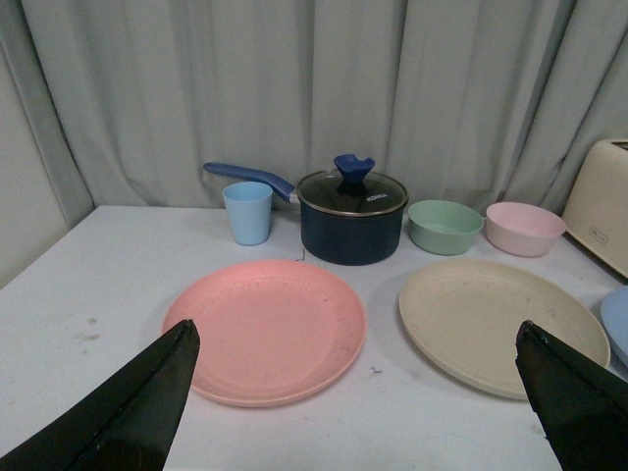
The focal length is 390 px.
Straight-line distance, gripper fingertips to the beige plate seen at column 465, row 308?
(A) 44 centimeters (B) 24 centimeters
A
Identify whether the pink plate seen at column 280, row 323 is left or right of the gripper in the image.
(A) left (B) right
A
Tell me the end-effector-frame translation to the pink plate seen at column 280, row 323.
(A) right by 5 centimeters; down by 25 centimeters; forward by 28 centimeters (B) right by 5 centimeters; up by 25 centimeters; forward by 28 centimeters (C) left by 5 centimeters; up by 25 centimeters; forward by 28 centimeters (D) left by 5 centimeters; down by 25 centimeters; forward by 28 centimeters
D
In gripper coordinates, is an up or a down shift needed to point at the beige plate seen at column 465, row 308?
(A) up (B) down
B
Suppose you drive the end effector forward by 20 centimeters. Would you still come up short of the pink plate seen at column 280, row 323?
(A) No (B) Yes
B
